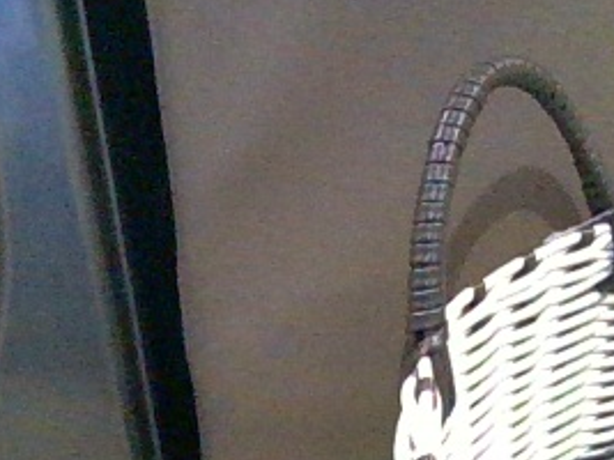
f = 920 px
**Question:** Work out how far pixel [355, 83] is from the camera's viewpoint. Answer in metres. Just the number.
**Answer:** 0.410

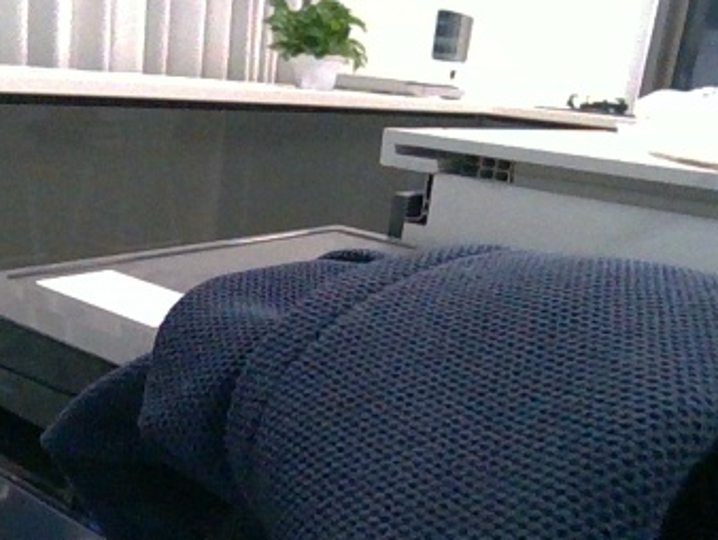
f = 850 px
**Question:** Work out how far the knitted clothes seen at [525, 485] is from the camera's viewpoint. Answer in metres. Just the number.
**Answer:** 0.066

